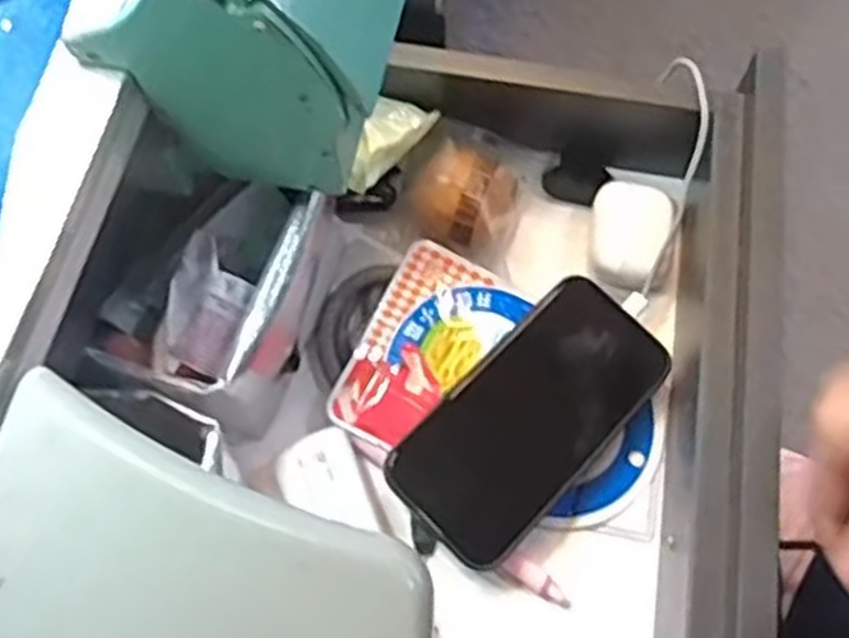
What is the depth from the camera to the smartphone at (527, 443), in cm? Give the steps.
Opposite edges: (626, 312), (424, 535)
True size across the view ≈ 15.0 cm
Apparent size = √((626 − 424)² + (535 − 312)²) = 301 px
Focal length ≈ 910 px
Depth = focal length × true size / apparent size = 910 × 15.0 / 301 = 45.3 cm
